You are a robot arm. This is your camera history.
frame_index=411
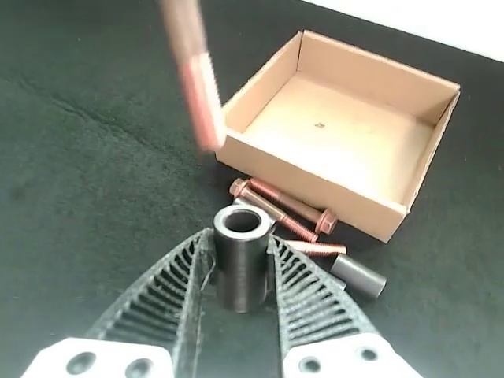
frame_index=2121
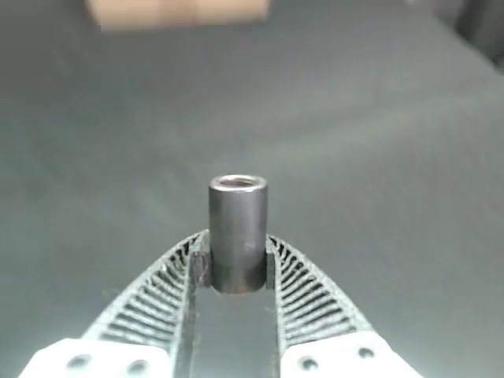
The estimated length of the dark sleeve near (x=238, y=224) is 41 mm.
